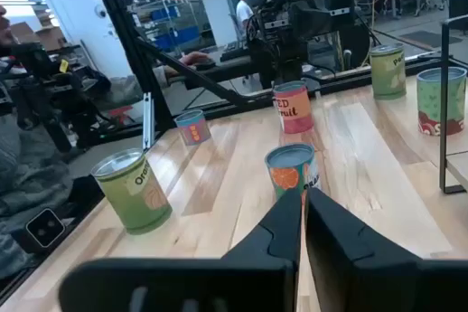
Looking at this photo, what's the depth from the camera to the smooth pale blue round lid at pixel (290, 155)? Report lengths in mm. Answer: 370
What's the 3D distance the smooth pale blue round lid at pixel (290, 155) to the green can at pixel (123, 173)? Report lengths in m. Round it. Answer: 0.21
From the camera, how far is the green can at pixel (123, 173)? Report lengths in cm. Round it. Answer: 36
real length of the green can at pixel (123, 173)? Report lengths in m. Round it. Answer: 0.11
